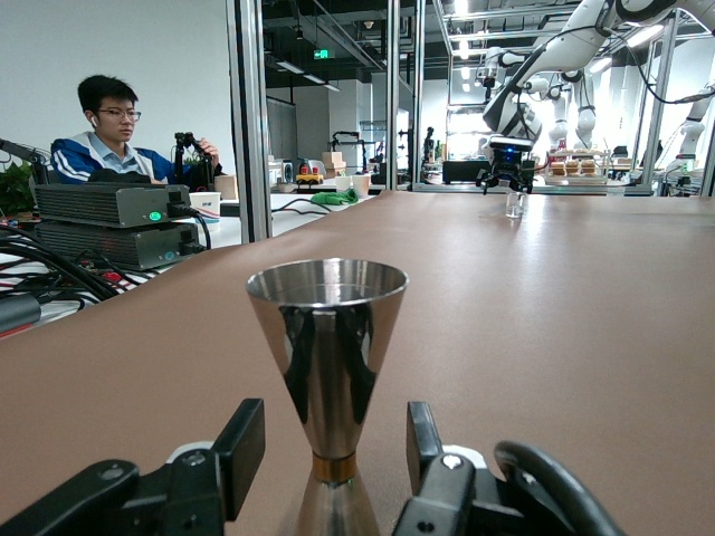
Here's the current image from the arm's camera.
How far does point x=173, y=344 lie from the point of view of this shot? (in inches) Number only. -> 14.4
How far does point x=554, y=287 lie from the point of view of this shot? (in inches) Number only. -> 20.2
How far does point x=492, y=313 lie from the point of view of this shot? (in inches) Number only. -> 16.9
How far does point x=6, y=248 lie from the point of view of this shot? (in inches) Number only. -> 17.7
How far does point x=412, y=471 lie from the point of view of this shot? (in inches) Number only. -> 5.3
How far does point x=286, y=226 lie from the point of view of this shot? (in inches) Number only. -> 40.9
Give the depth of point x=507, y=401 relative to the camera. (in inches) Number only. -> 10.9
